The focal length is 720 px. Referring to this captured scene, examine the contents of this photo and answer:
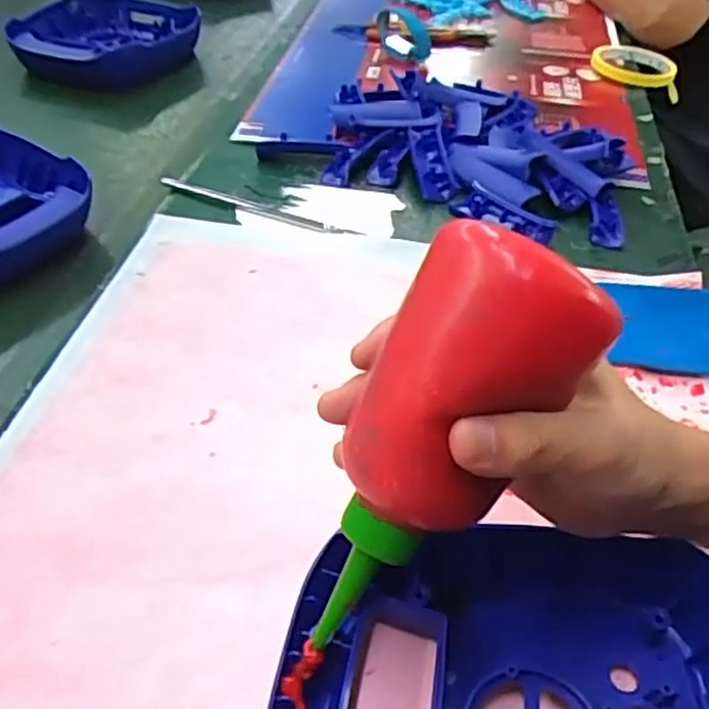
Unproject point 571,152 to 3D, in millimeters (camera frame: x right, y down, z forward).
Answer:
(185, -171, 616)

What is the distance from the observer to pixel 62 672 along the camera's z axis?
292 millimetres

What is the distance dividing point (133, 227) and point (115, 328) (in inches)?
5.93

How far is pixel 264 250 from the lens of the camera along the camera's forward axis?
527 millimetres

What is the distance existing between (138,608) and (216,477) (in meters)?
0.076

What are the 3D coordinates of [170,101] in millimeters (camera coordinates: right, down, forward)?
(-197, -270, 784)

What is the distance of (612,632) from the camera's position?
0.307 metres

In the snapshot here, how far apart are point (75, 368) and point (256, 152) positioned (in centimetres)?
29.6

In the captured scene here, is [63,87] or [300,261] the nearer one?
[300,261]

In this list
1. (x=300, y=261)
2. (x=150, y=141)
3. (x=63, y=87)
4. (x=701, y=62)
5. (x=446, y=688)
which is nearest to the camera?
(x=446, y=688)

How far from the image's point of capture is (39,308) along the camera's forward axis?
492 millimetres

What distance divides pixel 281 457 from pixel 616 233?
1.113ft

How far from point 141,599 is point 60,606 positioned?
0.111ft

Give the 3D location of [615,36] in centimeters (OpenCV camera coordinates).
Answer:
(33.2, -40.4, 92.5)

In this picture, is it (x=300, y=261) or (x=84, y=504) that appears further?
(x=300, y=261)

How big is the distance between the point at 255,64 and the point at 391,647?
0.702m

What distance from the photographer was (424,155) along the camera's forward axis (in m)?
0.614

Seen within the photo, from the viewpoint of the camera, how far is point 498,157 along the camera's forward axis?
605 millimetres

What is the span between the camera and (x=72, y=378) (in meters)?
0.422

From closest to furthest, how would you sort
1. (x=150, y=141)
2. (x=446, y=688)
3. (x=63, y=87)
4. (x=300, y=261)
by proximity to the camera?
(x=446, y=688) → (x=300, y=261) → (x=150, y=141) → (x=63, y=87)

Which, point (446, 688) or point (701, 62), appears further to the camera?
point (701, 62)

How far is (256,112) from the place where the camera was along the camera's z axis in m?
0.683

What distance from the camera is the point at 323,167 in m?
0.630
